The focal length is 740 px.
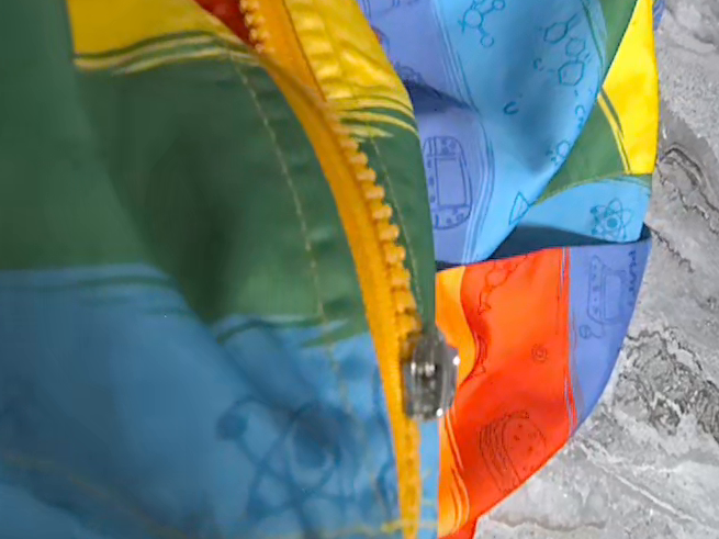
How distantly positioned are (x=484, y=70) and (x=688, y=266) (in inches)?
7.73

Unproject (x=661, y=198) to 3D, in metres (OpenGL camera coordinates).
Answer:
(0.159, 0.036, -0.374)

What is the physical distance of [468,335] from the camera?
0.260 meters

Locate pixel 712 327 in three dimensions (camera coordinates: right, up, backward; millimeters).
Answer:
(191, -28, -384)

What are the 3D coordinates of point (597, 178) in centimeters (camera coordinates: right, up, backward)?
(9.1, 3.3, -27.2)

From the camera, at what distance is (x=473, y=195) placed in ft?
0.789

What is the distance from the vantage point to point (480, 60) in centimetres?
24.7

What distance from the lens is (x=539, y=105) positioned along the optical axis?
0.245 m

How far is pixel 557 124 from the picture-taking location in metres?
0.245

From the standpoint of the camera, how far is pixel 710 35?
1.347 ft

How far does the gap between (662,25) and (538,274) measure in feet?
0.658

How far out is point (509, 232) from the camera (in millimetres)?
256

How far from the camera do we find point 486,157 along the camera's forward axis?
0.243m

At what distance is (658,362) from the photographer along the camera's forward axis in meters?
0.359
